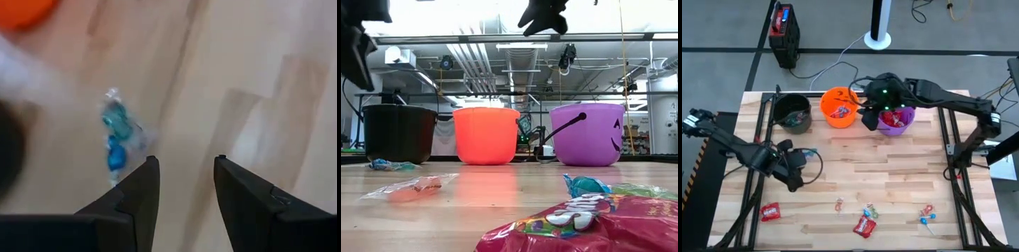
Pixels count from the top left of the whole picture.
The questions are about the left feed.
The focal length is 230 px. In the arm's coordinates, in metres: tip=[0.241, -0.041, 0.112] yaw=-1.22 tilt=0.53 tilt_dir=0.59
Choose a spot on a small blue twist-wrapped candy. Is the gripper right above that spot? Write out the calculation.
Small blue twist-wrapped candy: pixel (112, 139)
Going straight down, the gripper lands at: (195, 165)
Gap right in the picture ≈ -0.085 m
Gap up in the picture ≈ 0.028 m
Picture right, in the arm's axes = (cos(yaw), sin(yaw)) = (cos(-1.22), sin(-1.22)) = (0.344, -0.939)
Picture up, in the arm's axes = (-sin(yaw), cos(yaw)) = (0.939, 0.344)
Move = gap right · picture right + gap up · picture up = -0.085 · (0.344, -0.939) + 0.028 · (0.939, 0.344) = (-0.003, 0.089) m
Target = tip + move = (0.241, -0.041) + (-0.003, 0.089) = (0.238, 0.048) m
Length of the move = √((-0.003)² + 0.089²) = 0.089 m
Lined up (within 0.02 m)? 0.089 ≥ 0.02, so no
